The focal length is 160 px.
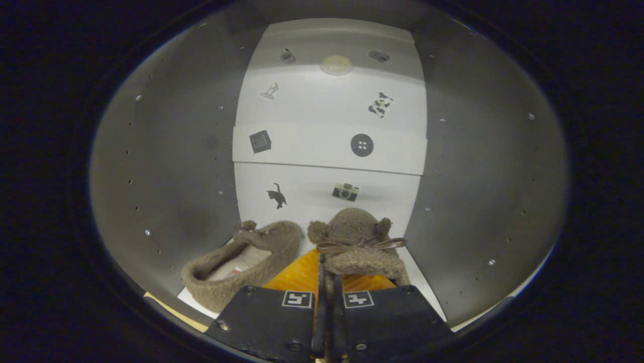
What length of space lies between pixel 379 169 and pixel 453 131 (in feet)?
0.489

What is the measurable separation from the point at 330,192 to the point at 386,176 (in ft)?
0.334

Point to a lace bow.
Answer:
(357,241)

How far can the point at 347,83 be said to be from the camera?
0.231 metres

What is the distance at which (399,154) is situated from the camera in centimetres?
25.7

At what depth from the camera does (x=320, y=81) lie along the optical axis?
232mm

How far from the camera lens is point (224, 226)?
0.820ft

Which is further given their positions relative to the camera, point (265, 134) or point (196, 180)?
point (265, 134)

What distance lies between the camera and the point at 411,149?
0.254m

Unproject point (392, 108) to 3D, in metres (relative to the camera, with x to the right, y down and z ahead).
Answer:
(0.116, -0.150, 0.239)

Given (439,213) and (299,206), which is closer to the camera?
(439,213)

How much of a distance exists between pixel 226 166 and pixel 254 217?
0.128 meters

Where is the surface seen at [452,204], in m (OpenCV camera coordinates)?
(0.176, 0.035, 0.173)

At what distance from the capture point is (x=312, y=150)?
26.2 centimetres

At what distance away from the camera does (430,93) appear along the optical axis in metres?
0.209

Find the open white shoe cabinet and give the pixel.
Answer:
(165, 166)

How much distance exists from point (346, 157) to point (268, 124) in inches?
5.92

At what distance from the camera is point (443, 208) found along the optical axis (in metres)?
0.193
